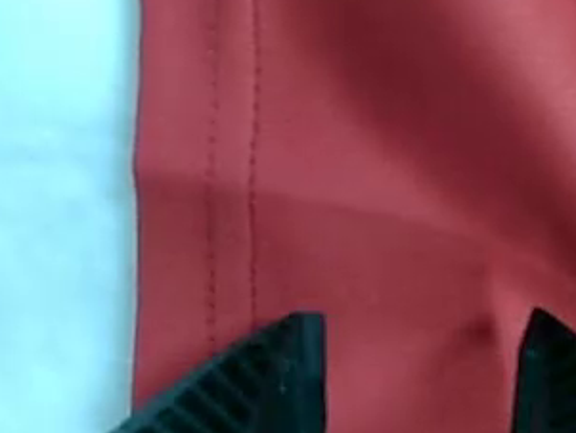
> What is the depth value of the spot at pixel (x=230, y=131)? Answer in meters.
Approximately 0.132 m
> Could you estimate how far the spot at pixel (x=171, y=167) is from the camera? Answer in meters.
Approximately 0.135 m
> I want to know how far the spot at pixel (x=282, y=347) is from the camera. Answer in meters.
Approximately 0.123 m
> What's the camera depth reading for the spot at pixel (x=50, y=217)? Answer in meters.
Approximately 0.144 m
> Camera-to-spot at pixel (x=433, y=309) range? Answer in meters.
Approximately 0.138 m
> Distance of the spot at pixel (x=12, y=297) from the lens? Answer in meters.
Approximately 0.148 m
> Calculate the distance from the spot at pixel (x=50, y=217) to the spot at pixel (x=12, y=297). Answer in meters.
Approximately 0.016 m
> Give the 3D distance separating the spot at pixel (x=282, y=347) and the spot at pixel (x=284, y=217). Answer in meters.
Approximately 0.022 m
